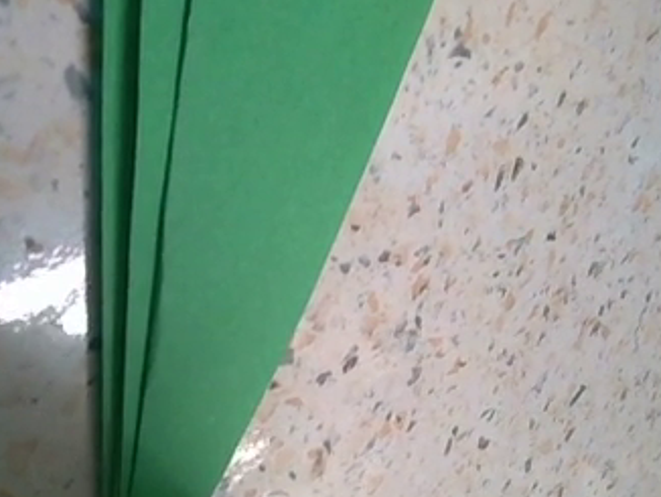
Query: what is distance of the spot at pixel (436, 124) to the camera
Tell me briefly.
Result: Relative to the camera, the spot at pixel (436, 124) sits at a depth of 100 mm.
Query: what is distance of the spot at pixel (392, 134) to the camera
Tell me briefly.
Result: Relative to the camera, the spot at pixel (392, 134) sits at a depth of 94 mm.
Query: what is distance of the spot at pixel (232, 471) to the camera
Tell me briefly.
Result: Relative to the camera, the spot at pixel (232, 471) sits at a depth of 90 mm.
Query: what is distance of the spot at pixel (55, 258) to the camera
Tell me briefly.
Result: Relative to the camera, the spot at pixel (55, 258) sits at a depth of 64 mm.
